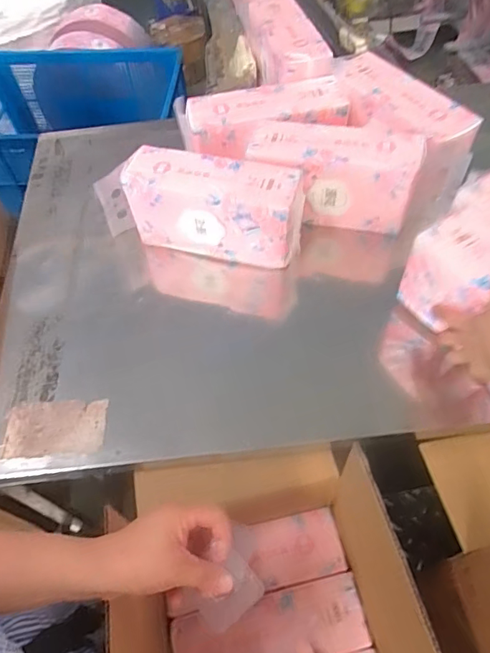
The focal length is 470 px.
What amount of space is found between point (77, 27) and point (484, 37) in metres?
1.565

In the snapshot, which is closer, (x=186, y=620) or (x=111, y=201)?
(x=186, y=620)

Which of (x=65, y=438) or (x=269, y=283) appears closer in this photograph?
(x=65, y=438)

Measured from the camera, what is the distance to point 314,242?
795mm

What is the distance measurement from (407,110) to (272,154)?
220mm

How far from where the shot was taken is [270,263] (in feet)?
2.356

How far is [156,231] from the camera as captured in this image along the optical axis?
0.741m

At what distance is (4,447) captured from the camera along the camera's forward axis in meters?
0.590

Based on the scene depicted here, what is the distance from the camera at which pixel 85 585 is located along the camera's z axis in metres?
0.349

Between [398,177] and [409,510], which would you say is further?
[409,510]

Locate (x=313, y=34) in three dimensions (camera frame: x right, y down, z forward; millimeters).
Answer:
(114, -482, 771)

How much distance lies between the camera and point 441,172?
70.4cm

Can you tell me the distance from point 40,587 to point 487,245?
546mm

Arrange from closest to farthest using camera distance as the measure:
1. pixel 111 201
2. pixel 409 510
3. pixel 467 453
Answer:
pixel 467 453
pixel 111 201
pixel 409 510

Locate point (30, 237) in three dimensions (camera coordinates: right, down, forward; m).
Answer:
(-0.357, -0.149, 0.777)

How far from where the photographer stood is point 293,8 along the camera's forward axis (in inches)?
33.38

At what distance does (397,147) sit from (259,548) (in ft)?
1.955

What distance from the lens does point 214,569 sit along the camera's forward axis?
38.8cm

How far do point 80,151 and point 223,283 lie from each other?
42.2 cm

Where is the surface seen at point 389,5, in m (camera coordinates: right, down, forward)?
(0.683, -1.511, 2.203)

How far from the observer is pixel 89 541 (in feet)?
1.215

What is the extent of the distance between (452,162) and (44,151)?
28.82 inches

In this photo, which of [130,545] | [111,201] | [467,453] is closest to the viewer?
[130,545]
